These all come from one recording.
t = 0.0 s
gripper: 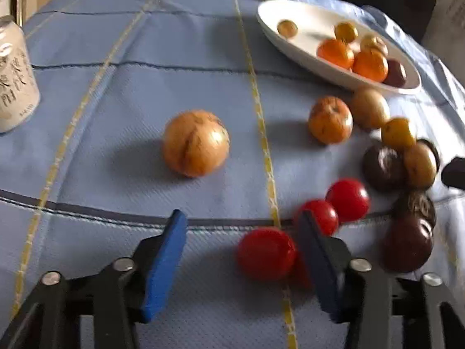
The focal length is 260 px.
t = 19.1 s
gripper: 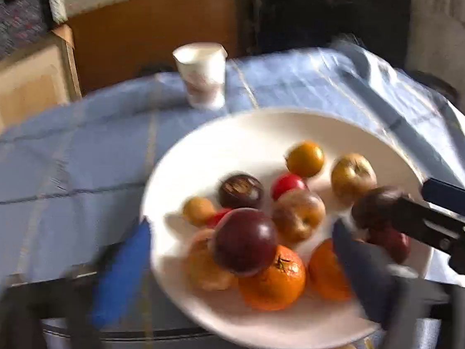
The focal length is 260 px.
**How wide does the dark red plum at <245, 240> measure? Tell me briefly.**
Probably around 1.5 inches.

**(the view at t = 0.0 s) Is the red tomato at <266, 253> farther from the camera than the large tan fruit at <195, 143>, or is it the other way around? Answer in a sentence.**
The large tan fruit is deeper.

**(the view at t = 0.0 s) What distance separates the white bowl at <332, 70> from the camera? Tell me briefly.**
Roughly 9.5 inches from the viewpoint.

